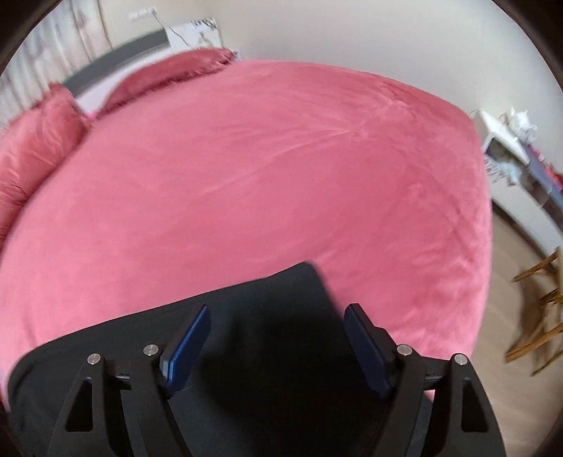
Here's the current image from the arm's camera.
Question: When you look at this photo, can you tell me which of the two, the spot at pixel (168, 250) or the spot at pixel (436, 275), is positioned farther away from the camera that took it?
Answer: Probably the spot at pixel (168, 250).

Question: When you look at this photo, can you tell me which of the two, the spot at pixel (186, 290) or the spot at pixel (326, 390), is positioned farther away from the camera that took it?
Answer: Probably the spot at pixel (186, 290).

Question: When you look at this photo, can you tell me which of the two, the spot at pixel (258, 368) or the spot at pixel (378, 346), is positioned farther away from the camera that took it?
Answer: Probably the spot at pixel (258, 368).

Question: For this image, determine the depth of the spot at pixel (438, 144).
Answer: Approximately 28.0 cm.

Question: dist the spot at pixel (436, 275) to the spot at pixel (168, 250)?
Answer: About 28.4 cm, straight-line.

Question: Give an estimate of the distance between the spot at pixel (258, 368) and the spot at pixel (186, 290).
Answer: Straight line: 9.7 cm.

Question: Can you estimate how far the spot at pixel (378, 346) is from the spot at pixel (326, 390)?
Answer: Close to 7.7 cm.

